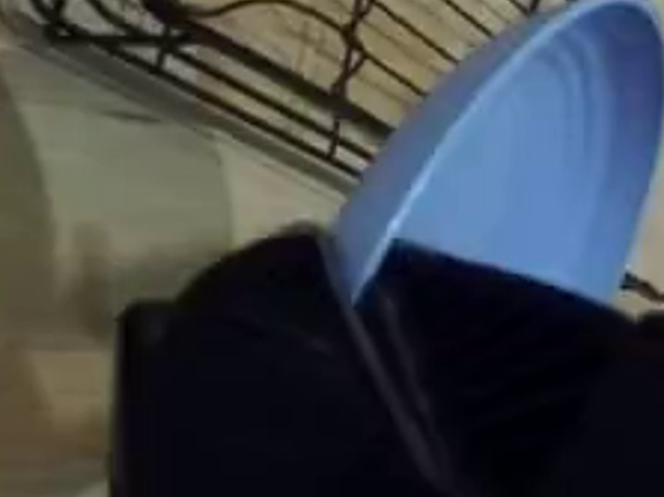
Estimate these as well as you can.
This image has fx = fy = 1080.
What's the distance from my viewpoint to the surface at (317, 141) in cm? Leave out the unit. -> 52.5
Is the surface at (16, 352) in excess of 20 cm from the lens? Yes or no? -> Yes.
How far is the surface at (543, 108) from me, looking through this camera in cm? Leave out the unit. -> 25.0
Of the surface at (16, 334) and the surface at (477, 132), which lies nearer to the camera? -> surface at (477, 132)
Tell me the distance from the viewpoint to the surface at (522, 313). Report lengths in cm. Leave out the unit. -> 17.6
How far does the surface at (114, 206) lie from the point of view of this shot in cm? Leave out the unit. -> 42.6
